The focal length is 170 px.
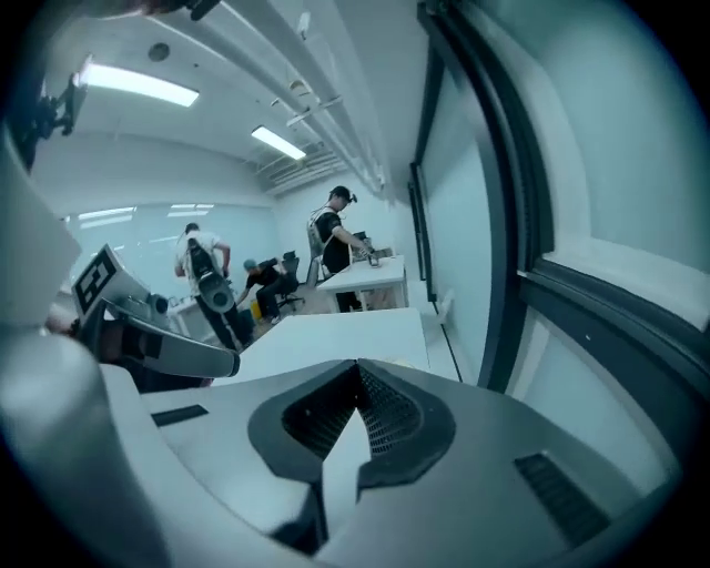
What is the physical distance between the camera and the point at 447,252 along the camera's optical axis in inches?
48.09

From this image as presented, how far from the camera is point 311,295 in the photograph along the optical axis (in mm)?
3790

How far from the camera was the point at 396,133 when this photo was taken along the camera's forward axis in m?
1.022

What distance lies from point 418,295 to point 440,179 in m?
1.680

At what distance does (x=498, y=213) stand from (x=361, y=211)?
12.233ft

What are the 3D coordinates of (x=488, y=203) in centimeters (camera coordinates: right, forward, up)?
(32.9, 32.9, 19.2)

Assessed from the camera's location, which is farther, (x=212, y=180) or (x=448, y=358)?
(x=212, y=180)

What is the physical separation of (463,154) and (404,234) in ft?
7.246

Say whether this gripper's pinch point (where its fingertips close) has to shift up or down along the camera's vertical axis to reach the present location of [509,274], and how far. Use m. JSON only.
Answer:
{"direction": "up", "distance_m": 0.068}

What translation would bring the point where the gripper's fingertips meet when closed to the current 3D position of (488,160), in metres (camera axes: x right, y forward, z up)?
(0.312, 0.167, 0.331)

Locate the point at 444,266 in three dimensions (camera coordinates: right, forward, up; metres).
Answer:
(0.786, 1.387, 0.127)

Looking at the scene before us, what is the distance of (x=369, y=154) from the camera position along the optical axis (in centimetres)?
179.4

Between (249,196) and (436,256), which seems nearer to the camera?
(436,256)

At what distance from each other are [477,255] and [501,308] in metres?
0.433

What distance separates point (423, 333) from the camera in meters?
0.450

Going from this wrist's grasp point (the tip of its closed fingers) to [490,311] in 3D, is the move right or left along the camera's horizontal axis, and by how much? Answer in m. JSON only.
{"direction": "right", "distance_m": 0.397}

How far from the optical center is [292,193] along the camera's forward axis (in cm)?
399.0

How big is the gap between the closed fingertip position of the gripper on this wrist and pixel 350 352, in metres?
0.370

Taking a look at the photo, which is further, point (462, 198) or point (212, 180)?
point (212, 180)

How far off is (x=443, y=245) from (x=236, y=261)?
12.331 feet

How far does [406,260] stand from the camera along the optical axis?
2845 millimetres

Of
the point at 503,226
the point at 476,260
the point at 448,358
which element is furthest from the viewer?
the point at 448,358

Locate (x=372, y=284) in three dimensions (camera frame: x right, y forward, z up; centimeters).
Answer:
(10.5, 107.4, -2.3)

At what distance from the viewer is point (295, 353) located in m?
0.485

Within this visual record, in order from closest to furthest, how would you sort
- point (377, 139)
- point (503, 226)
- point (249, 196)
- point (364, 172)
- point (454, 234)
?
point (503, 226)
point (454, 234)
point (377, 139)
point (364, 172)
point (249, 196)

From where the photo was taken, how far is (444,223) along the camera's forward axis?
1.164m

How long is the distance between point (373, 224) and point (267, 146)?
111.46 inches
